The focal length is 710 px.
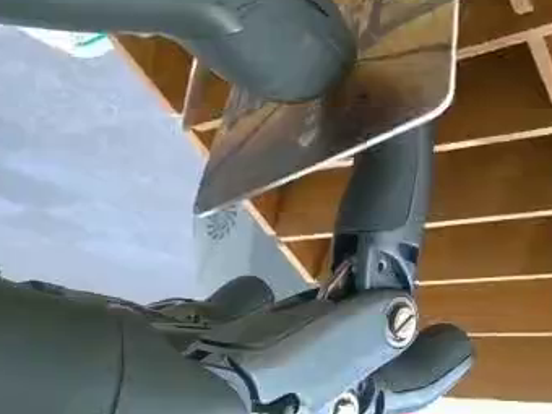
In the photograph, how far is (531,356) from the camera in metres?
0.252

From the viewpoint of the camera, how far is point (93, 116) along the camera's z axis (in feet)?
7.724

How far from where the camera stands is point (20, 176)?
3.104m

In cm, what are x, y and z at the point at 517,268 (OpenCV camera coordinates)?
(7.3, 1.9, 20.9)

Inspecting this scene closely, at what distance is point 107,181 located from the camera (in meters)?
3.009

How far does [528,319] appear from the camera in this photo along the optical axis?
226mm

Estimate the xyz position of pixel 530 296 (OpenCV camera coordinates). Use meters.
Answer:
(0.084, 0.029, 0.228)

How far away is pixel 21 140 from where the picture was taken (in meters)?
2.671

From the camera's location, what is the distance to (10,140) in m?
2.686

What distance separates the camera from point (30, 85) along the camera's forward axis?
2.205 metres

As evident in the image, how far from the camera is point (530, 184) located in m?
0.186
